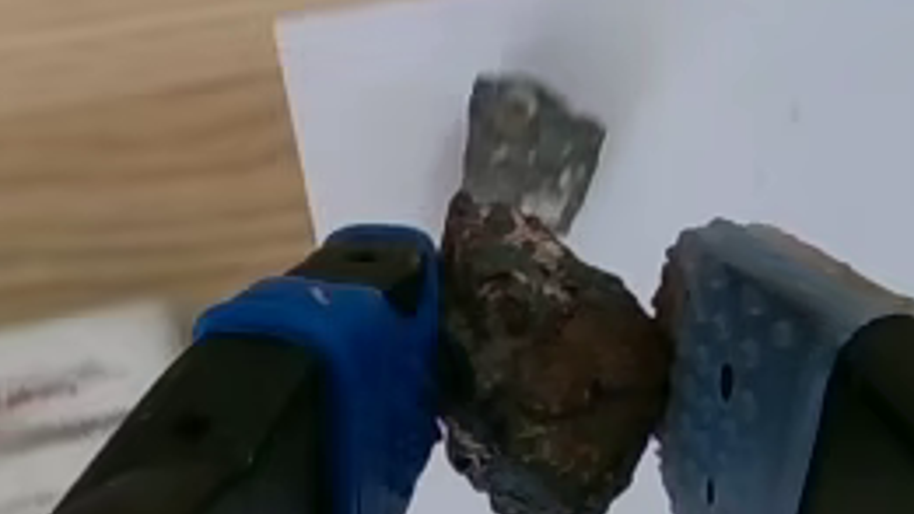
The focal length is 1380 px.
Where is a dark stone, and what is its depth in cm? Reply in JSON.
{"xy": [551, 358], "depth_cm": 12.9}
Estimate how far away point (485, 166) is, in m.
0.200
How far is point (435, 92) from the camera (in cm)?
21.6
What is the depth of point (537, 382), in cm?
12.9
